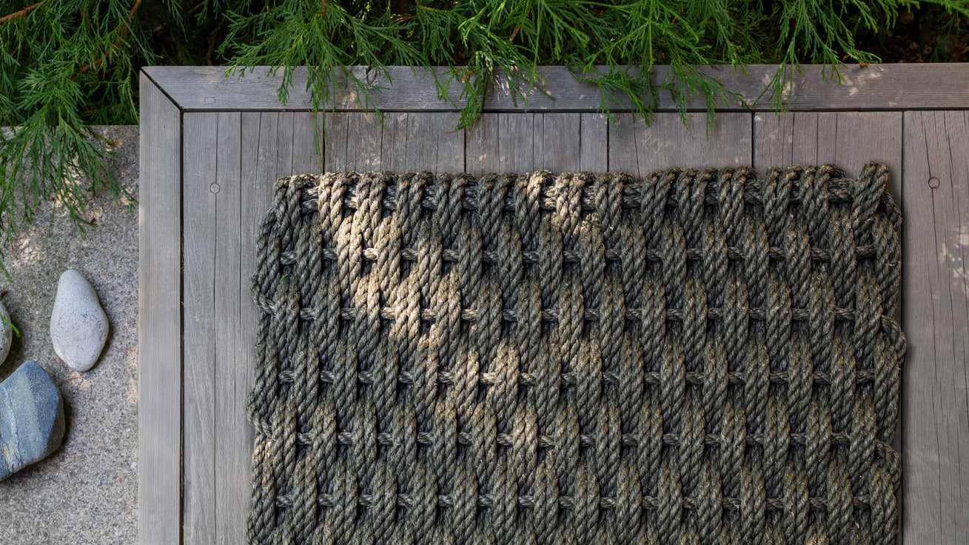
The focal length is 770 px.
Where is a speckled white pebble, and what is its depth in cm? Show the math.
Position in the image: (77, 322)
Edge pixels: (72, 269), (81, 372)
Size in pixels = √((81 − 72)² + (372 − 269)²) = 103 px
Real size ≈ 10.5 cm
Distance from the camera = focal length × real size / size in pixels = 770 × 10.5 / 103 = 78.5 cm
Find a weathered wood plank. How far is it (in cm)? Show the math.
Position in the image: (830, 141)
Edge pixels: (754, 136), (902, 146)
Size in pixels = √((902 − 754)² + (146 − 136)²) = 148 px
Real size ≈ 13.1 cm
Distance from the camera = focal length × real size / size in pixels = 770 × 13.1 / 148 = 68.2 cm
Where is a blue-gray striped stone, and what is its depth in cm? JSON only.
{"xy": [16, 423], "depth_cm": 77.6}
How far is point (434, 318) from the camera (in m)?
0.670
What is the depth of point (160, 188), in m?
0.696
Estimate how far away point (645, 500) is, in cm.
66.0
